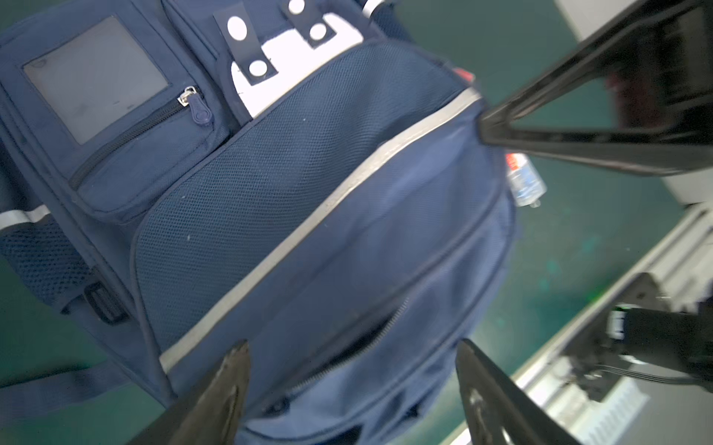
From the camera's own point of view, is the pocket at <122, 118> toward its left or right?

left

After a quarter turn to the left, which edge would the pocket at <122, 118> be closer to, the top or bottom?

bottom

